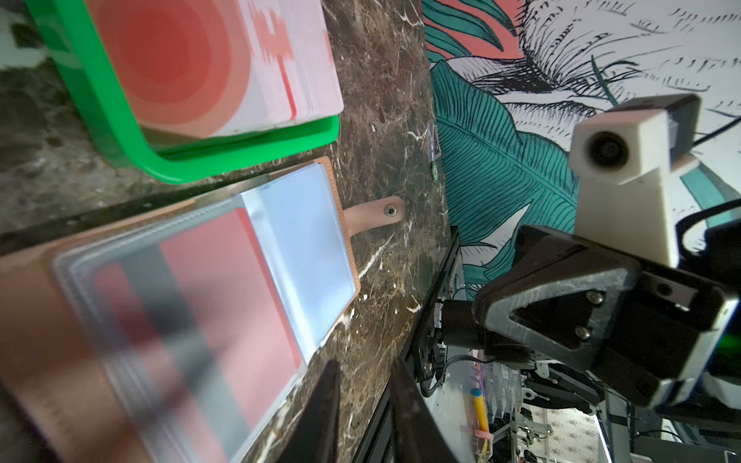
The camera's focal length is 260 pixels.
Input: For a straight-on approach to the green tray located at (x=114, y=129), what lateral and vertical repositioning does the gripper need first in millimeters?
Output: That's 55 millimetres to the left and 80 millimetres up.
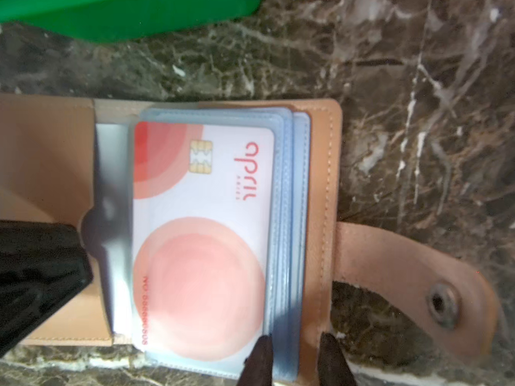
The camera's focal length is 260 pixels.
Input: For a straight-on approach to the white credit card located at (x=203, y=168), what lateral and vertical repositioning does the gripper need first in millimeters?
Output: That's 31 millimetres to the left and 58 millimetres up.
